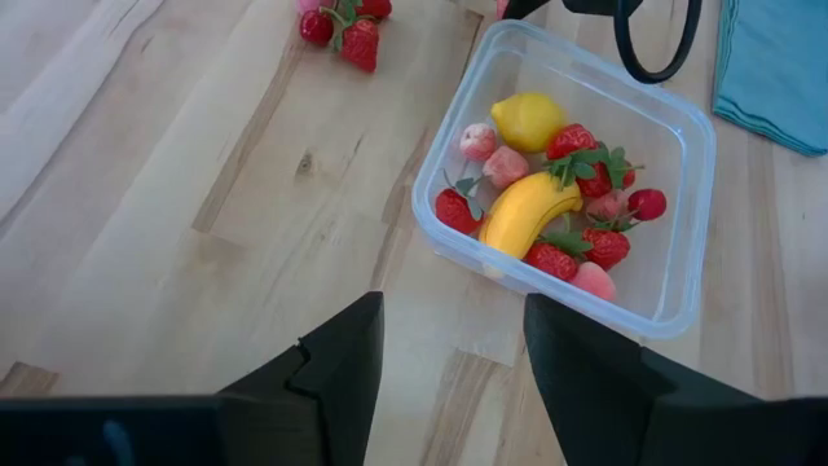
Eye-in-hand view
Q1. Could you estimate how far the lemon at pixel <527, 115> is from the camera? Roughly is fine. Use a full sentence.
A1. The lemon at pixel <527, 115> is at a depth of 29 cm.

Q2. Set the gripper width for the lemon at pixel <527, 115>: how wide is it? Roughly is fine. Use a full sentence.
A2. In reality, the lemon at pixel <527, 115> is 5 cm wide.

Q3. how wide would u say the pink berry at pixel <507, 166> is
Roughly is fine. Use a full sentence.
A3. The real-world width of the pink berry at pixel <507, 166> is close to 3 cm.

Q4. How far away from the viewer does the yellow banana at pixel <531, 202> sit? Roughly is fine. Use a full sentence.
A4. Along the camera's viewing axis, the yellow banana at pixel <531, 202> is 27 cm out.

